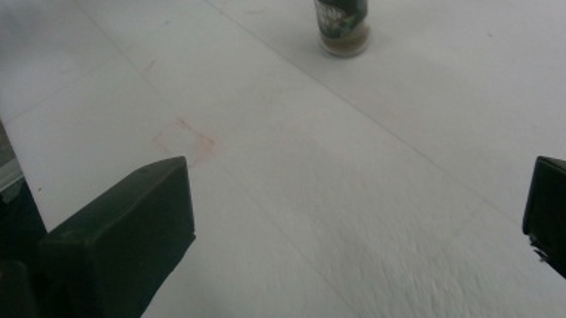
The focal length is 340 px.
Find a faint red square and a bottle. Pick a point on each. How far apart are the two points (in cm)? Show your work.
Faint red square: pixel (184, 139), depth ≈ 23.8 cm
Bottle: pixel (336, 10), depth ≈ 22.2 cm
Gap across the image ≈ 13.8 cm
Depth gap = 23.8 - 22.2 = 1.6 cm
Straight-line distance = √(gap across the image² + depth gap²) = √(13.8² + 1.6²) = 13.9 cm
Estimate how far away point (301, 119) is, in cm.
23.3
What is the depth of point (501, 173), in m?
0.194
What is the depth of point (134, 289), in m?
0.063
